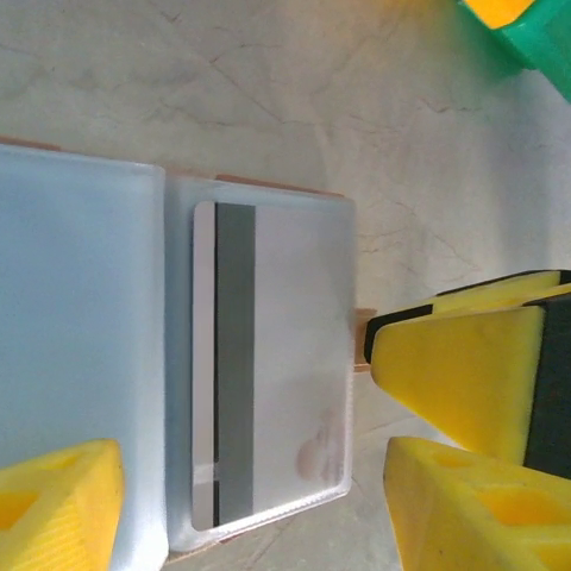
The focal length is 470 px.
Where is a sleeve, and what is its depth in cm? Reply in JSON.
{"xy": [176, 357], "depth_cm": 11.4}
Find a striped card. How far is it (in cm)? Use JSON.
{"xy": [280, 357], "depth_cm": 13.3}
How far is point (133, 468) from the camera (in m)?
0.105
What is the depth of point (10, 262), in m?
0.086
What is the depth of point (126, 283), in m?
0.102
